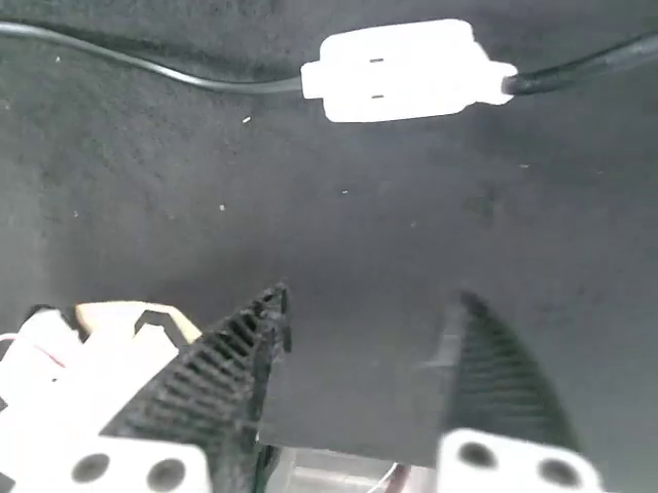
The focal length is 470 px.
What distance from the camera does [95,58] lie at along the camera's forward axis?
0.178 metres

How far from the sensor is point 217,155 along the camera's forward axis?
7.68 inches

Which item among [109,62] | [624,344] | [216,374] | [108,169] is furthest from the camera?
[624,344]

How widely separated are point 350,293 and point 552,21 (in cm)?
13.6

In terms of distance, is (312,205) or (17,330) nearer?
(312,205)

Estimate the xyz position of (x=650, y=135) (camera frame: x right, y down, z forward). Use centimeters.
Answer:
(12.6, -4.0, 18.0)

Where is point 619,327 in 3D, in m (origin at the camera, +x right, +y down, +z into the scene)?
(0.141, 0.041, 0.223)

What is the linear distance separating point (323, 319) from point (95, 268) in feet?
0.373

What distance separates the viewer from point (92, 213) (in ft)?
0.695

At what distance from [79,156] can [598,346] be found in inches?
10.04

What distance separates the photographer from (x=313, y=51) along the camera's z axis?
0.172m

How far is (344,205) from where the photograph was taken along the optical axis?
0.202 metres

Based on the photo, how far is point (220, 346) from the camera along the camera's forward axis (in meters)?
0.103

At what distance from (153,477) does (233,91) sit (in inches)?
5.69

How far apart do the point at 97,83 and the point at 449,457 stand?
18.1 centimetres

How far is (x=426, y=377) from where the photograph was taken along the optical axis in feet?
0.809

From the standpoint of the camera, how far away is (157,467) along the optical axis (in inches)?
2.85

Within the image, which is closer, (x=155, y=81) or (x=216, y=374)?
(x=216, y=374)

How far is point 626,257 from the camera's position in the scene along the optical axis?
0.205 m

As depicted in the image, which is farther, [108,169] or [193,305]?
[193,305]

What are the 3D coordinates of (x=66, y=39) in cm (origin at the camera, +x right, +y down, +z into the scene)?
(-9.6, -7.5, 17.6)

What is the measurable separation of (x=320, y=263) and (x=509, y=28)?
0.395ft

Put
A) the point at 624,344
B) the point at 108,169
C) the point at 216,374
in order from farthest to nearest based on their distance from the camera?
the point at 624,344
the point at 108,169
the point at 216,374
